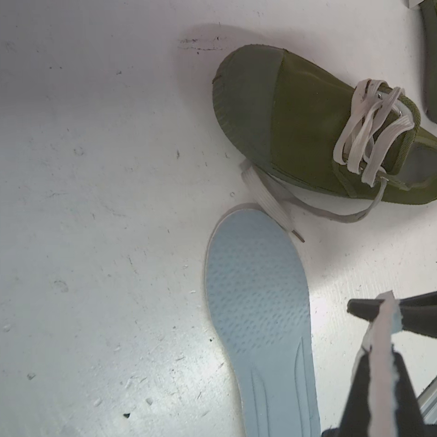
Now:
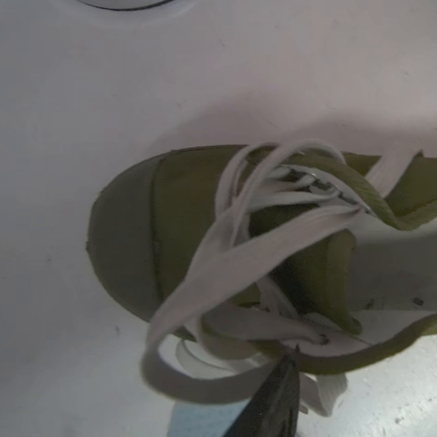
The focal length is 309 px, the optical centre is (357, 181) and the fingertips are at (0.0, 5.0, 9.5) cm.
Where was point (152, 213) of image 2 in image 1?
[280, 80]
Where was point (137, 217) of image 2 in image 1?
[268, 78]
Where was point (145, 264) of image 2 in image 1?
[267, 111]
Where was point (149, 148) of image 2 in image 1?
[231, 30]
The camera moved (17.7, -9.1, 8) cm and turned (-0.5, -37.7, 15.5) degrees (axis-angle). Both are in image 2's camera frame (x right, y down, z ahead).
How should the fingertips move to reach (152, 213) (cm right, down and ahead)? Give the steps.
In image 1: (280, 80)
Lens distortion: small
Without the rotation = (280, 80) rotated by (0.5, 37.7, -15.5) degrees = (463, 70)
Disparity in x = 463 − 152 = 311 px
Pixels from centre = 463 − 357 = 106 px
Depth = (focal length × move right − pixels from centre × move ahead) ÷ disparity = (309 × 17.7 − 106 × 8) ÷ 311 = (5469.3 − 848) ÷ 311 = 4621.3 ÷ 311 = 14.9 cm
Right of the camera = (x − centre x) × depth ÷ focal length = (152 − 357) × 14.9 ÷ 309 = -9.9 cm
Down from the camera = (y − centre y) × depth ÷ focal length = (213 − 181) × 14.9 ÷ 309 = 1.5 cm
From the fingertips = (right, down, depth) − fingertips = (-9.9, 1.5, 14.9) − (0.0, 5.0, 9.5) = (-9.9, -3.5, 5.4) cm
Between the fingers? no
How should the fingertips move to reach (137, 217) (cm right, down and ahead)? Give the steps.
In image 1: (268, 78)
Lens distortion: small
Without the rotation = (268, 78) rotated by (0.5, 37.7, -15.5) degrees = (451, 74)
Disparity in x = 451 − 137 = 314 px
Pixels from centre = 451 − 357 = 94 px
Depth = (focal length × move right − pixels from centre × move ahead) ÷ disparity = (309 × 17.7 − 94 × 8) ÷ 314 = (5469.3 − 752) ÷ 314 = 4717.3 ÷ 314 = 15.0 cm
Right of the camera = (x − centre x) × depth ÷ focal length = (137 − 357) × 15.0 ÷ 309 = -10.7 cm
Down from the camera = (y − centre y) × depth ÷ focal length = (217 − 181) × 15.0 ÷ 309 = 1.7 cm
From the fingertips = (right, down, depth) − fingertips = (-10.7, 1.7, 15.0) − (0.0, 5.0, 9.5) = (-10.7, -3.3, 5.5) cm
Between the fingers? no
